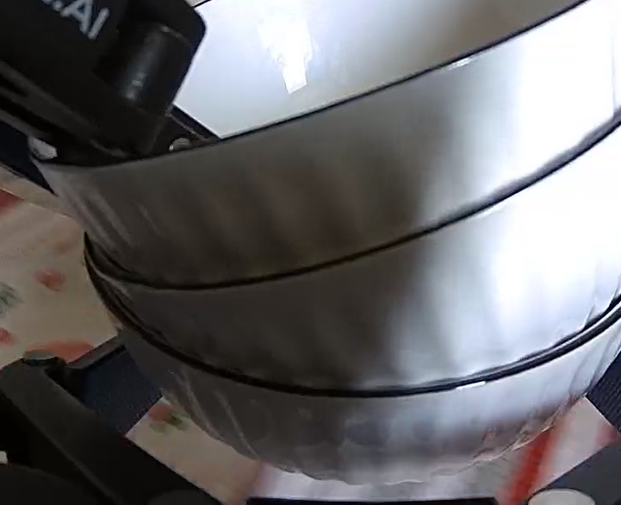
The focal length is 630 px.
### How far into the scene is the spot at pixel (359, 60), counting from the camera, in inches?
~6 in

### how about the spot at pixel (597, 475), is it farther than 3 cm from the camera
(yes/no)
yes

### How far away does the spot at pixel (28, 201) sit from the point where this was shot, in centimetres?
~52 cm

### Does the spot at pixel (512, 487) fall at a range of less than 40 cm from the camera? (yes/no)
yes

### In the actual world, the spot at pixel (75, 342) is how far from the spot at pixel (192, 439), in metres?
~0.09 m

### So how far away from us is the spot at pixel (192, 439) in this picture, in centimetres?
~27 cm

